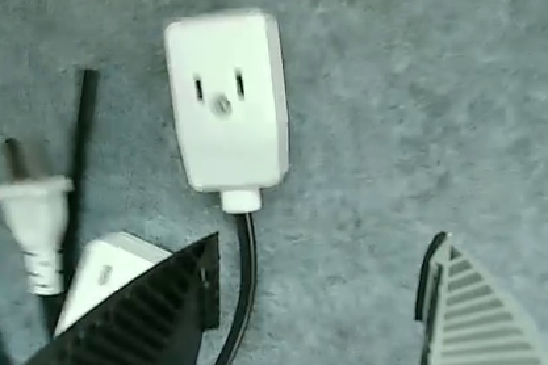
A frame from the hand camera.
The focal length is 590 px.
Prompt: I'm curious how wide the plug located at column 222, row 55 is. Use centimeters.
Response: The plug located at column 222, row 55: about 2.9 cm.

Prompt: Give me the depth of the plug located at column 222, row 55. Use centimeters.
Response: I'd say 15.1 cm.

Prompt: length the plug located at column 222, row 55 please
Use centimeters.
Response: around 5.3 cm

